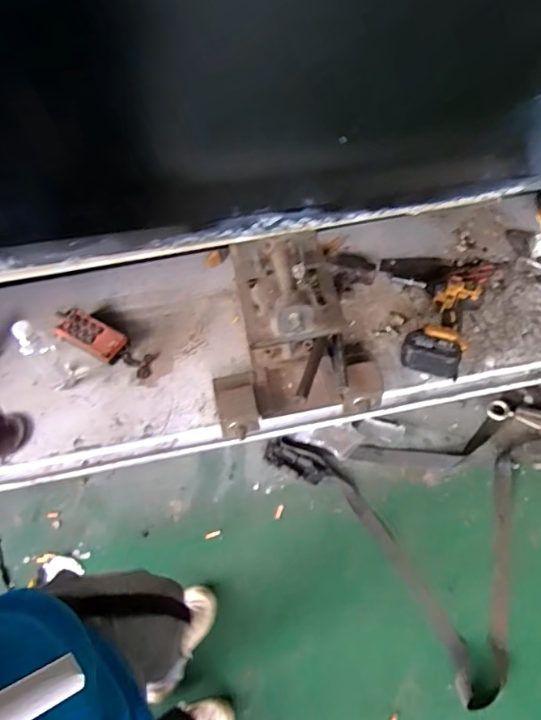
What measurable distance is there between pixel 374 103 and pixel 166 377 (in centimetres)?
72.3

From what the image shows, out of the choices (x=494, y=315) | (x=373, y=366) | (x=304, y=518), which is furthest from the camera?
(x=304, y=518)

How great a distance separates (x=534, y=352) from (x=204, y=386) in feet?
2.342

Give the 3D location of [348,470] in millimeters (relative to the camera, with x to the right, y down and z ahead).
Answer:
(231, 327, 1470)

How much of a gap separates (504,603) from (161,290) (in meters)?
1.175

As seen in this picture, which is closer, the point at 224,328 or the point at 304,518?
the point at 224,328

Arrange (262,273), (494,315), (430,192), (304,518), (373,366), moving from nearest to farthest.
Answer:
(430,192), (262,273), (373,366), (494,315), (304,518)

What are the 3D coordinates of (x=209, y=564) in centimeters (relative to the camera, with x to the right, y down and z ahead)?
(-17.0, 56.9, 138.4)

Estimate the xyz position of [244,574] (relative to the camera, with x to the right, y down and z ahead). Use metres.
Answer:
(-0.069, 0.583, 1.350)

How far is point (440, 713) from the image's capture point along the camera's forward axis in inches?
45.15

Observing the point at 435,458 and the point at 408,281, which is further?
the point at 435,458

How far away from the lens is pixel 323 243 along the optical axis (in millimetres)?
1280

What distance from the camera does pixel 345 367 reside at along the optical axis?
3.334 ft

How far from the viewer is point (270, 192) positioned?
64.8 centimetres

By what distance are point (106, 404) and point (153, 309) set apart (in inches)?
10.63

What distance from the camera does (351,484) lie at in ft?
4.754

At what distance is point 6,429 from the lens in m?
0.783

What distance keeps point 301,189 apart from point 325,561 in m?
1.040

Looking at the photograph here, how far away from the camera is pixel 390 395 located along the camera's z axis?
1132mm

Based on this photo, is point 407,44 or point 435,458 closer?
point 407,44

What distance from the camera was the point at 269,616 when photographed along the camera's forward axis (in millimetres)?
1278

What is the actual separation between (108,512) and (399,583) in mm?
869

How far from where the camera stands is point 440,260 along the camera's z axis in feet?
3.988
